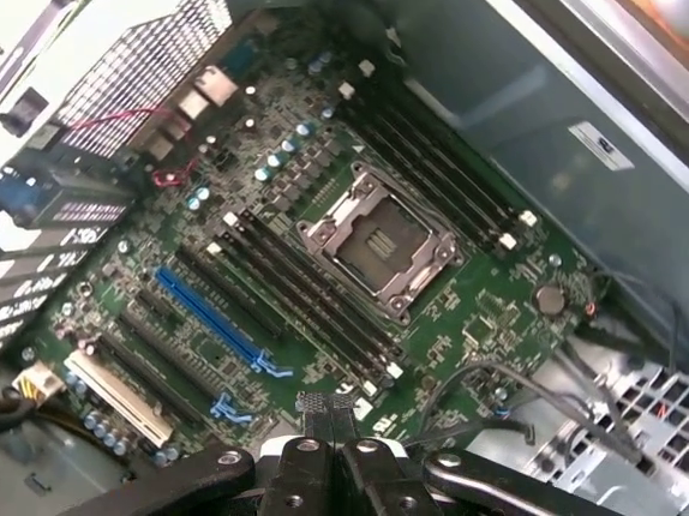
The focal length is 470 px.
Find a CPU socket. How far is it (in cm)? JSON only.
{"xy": [385, 249], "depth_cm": 33.3}
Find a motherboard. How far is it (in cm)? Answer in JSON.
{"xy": [319, 243], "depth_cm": 32.8}
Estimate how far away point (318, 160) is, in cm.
32.7
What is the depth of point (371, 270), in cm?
33.2
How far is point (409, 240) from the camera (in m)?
0.33
